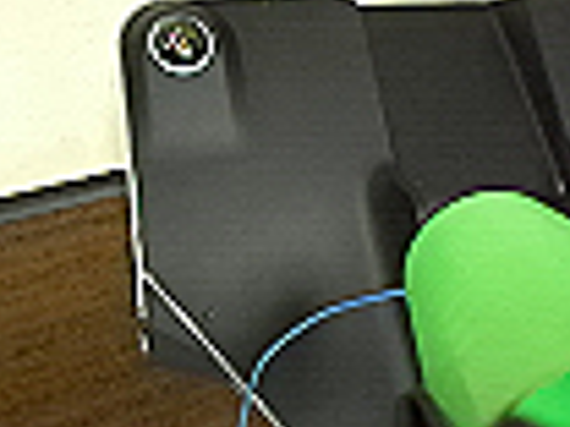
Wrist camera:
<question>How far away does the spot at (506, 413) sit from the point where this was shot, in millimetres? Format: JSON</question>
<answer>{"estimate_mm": 99}</answer>
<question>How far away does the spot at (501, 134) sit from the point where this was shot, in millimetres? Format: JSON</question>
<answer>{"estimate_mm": 503}</answer>
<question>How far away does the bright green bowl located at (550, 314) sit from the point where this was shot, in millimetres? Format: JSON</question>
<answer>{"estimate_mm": 107}</answer>
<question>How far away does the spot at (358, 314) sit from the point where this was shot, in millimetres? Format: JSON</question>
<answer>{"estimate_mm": 401}</answer>
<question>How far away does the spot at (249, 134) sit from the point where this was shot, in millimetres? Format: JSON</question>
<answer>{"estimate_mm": 434}</answer>
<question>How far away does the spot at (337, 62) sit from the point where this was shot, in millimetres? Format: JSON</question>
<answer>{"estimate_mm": 453}</answer>
